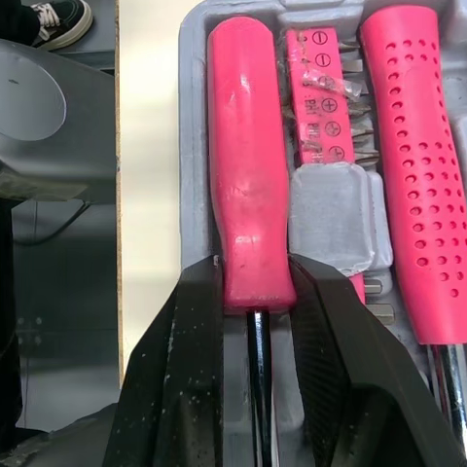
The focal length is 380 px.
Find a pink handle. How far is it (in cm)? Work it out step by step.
Location: (429, 219)
Edges: (386, 181), (460, 169)
Size in pixels = √((460 − 386)² + (181 − 169)²) = 75 px
Physical size ≈ 2.0 cm
Depth = focal length × physical size / size in pixels = 380 × 2.0 / 75 = 10.1 cm
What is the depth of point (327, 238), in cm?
10.4
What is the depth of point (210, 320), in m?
0.068
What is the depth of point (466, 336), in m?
0.098
